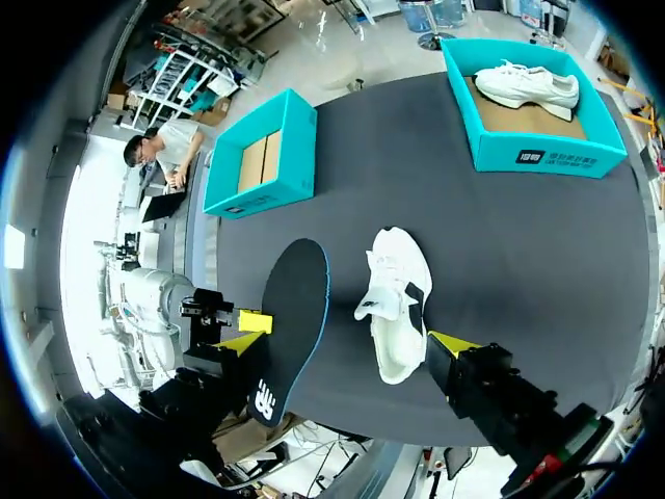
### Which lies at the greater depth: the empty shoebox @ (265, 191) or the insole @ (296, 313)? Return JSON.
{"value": "empty shoebox"}

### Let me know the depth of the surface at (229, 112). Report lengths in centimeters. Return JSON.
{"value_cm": 239.7}

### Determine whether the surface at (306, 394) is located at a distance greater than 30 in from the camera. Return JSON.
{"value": false}

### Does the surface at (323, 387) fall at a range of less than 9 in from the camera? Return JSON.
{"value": false}

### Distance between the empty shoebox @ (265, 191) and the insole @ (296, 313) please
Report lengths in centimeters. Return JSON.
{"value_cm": 36.7}

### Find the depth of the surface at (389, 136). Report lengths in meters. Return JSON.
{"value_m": 0.465}

